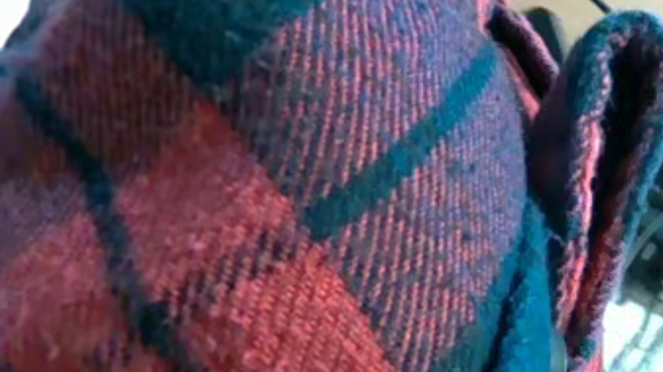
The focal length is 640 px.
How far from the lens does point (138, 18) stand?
62 mm

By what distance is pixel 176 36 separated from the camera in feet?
0.200

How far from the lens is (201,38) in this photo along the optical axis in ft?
0.198

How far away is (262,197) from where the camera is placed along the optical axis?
0.060m

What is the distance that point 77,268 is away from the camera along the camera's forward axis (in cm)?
6.5

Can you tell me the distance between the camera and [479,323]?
0.063 meters

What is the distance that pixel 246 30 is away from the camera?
60 mm

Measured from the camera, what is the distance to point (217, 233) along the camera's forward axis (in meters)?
0.061

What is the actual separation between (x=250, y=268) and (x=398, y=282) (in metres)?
0.014

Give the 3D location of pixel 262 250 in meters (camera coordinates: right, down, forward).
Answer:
(-0.006, 0.006, 0.060)

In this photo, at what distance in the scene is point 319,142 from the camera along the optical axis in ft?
0.197

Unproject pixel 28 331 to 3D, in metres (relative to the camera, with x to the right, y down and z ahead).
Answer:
(-0.029, 0.014, 0.065)

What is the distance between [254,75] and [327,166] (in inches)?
0.41

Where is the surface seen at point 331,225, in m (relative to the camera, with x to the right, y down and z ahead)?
(0.000, 0.004, 0.060)
